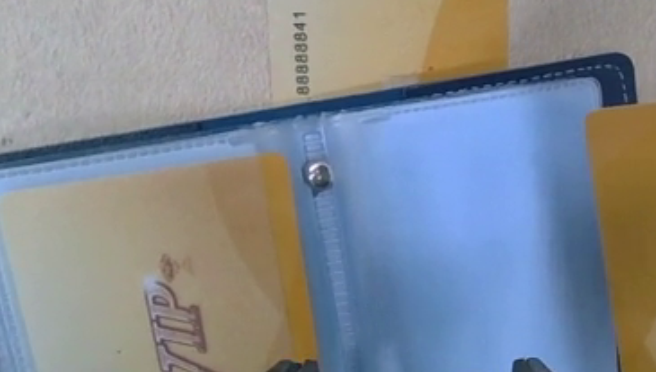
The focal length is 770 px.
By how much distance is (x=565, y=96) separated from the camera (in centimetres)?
17.3

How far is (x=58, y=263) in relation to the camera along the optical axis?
0.554 ft

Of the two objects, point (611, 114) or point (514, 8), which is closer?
point (611, 114)

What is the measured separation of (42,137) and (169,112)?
25mm

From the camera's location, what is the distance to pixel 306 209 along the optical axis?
0.570 feet

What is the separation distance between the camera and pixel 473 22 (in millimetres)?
176

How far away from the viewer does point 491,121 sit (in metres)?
0.170

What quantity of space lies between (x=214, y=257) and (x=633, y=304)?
90 millimetres

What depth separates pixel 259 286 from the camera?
6.88 inches

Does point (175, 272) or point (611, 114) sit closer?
point (611, 114)

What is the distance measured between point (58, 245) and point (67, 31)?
0.141 feet

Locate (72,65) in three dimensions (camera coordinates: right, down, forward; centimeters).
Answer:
(-5.0, -2.3, 16.6)

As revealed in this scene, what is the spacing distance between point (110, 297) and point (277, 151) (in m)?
0.047

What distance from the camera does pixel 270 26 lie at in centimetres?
17.0

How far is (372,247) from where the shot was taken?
0.175 m

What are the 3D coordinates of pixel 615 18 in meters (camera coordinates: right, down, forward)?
(0.069, -0.040, 0.181)

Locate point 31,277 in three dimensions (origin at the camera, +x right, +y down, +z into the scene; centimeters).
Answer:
(-6.0, 1.9, 16.9)

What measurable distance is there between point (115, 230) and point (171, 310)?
0.067ft

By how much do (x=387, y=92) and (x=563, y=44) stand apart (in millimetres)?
44

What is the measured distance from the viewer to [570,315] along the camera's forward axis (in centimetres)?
17.4
